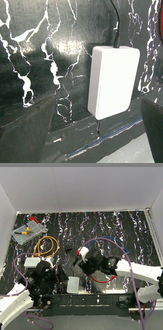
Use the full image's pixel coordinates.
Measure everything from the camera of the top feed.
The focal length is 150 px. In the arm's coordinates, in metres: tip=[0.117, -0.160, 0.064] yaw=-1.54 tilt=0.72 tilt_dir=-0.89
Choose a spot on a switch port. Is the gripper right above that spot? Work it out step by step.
Switch port: pixel (115, 47)
Going straight down, the gripper lands at: (71, 80)
Error right in the image ≈ 0.060 m
Error up in the image ≈ 0.038 m
Image right, in the arm's axes = (cos(yaw), sin(yaw)) = (cos(-1.54), sin(-1.54)) = (0.031, -1.000)
Image up, in the arm's axes = (-sin(yaw), cos(yaw)) = (1.000, 0.031)
Move = error right × image right + error up × image up = 0.060 × (0.031, -1.000) + 0.038 × (1.000, 0.031) = (0.040, -0.059) m
Goal = tip + move = (0.117, -0.160) + (0.040, -0.059) = (0.157, -0.219) m
Distance to move = √(0.040² + (-0.059)²) = 0.071 m
Lined up (within 0.02 m)? 0.071 ≥ 0.02, so no
